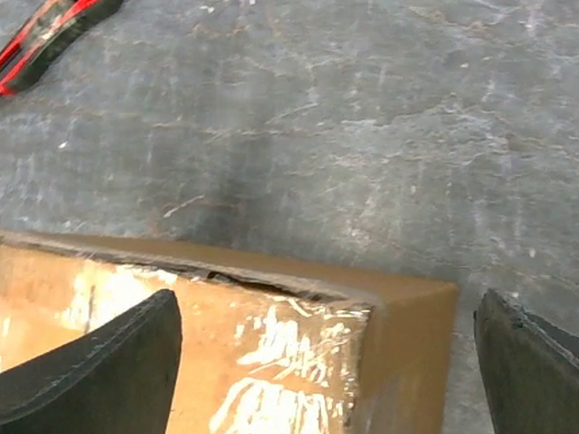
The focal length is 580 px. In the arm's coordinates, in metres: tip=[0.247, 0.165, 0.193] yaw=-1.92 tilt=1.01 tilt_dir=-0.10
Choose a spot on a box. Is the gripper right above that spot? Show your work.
Box: pixel (302, 423)
Going straight down, the gripper lands at: (374, 295)
Error right in the picture ≈ -0.018 m
Error up in the picture ≈ -0.038 m
Picture right, in the arm's axes = (cos(yaw), sin(yaw)) = (cos(-1.92), sin(-1.92)) = (-0.342, -0.940)
Picture up, in the arm's axes = (-sin(yaw), cos(yaw)) = (0.940, -0.342)
Move = error right * picture right + error up * picture up = -0.018 * (-0.342, -0.940) + (-0.038) * (0.940, -0.342) = (-0.030, 0.030) m
New position = tip + move = (0.247, 0.165) + (-0.030, 0.030) = (0.217, 0.195) m
Distance to move = sqrt((-0.030)^2 + 0.030^2) = 0.042 m
Lined up (within 0.02 m)? 0.042 >= 0.02, so no
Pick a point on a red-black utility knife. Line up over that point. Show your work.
Red-black utility knife: pixel (86, 0)
Going straight down, the gripper lands at: (374, 295)
Error right in the picture ≈ -0.249 m
Error up in the picture ≈ 0.198 m
Picture right, in the arm's axes = (cos(yaw), sin(yaw)) = (cos(-1.92), sin(-1.92)) = (-0.342, -0.940)
Picture up, in the arm's axes = (-sin(yaw), cos(yaw)) = (0.940, -0.342)
Move = error right * picture right + error up * picture up = -0.249 * (-0.342, -0.940) + 0.198 * (0.940, -0.342) = (0.271, 0.166) m
New position = tip + move = (0.247, 0.165) + (0.271, 0.166) = (0.518, 0.331) m
Distance to move = sqrt(0.271^2 + 0.166^2) = 0.318 m
Already lined up (within 0.02 m)? 0.318 >= 0.02, so no
